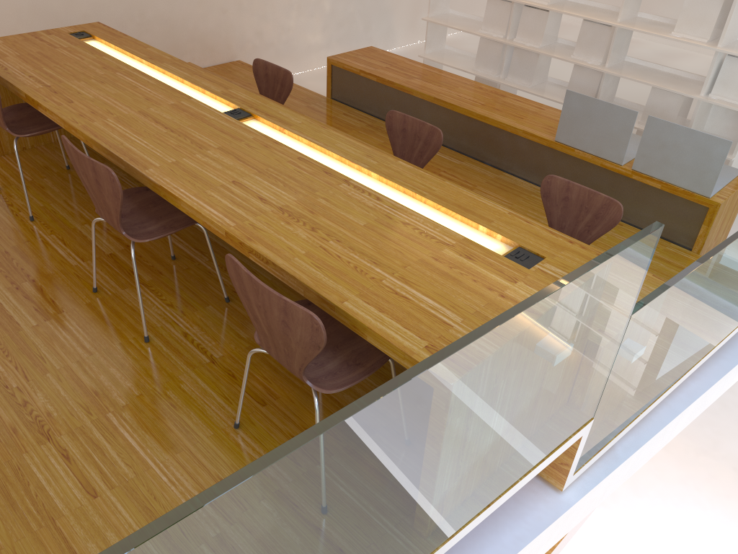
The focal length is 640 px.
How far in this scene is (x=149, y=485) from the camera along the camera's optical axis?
6.17 feet

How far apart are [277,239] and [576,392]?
100cm

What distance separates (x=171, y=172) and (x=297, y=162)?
436 mm

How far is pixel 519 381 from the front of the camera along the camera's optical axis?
157 cm

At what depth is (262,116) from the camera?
264 centimetres

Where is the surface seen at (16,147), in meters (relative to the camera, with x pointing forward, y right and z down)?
(2.88, -1.59, -0.58)

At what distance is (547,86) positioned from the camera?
213 inches

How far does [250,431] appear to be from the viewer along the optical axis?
206cm

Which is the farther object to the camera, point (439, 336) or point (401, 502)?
point (439, 336)

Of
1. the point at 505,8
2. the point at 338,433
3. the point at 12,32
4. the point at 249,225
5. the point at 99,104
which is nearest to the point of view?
the point at 338,433

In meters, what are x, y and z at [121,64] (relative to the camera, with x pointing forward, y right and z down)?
(3.07, -1.19, -1.02)

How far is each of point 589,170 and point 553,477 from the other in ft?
7.31

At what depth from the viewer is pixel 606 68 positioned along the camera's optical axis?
479cm

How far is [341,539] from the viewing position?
134cm

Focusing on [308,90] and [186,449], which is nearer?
[186,449]

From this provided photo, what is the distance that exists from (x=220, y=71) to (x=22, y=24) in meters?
1.65

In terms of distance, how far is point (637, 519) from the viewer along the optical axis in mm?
4899

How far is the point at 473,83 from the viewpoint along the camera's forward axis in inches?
192

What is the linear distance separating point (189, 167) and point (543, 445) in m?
1.49

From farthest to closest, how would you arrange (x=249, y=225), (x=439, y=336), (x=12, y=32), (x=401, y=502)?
(x=12, y=32), (x=249, y=225), (x=439, y=336), (x=401, y=502)

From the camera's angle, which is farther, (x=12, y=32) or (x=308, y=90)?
(x=308, y=90)

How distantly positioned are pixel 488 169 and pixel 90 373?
3030mm

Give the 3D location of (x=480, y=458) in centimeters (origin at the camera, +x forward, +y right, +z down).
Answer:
(165, 29, 47)
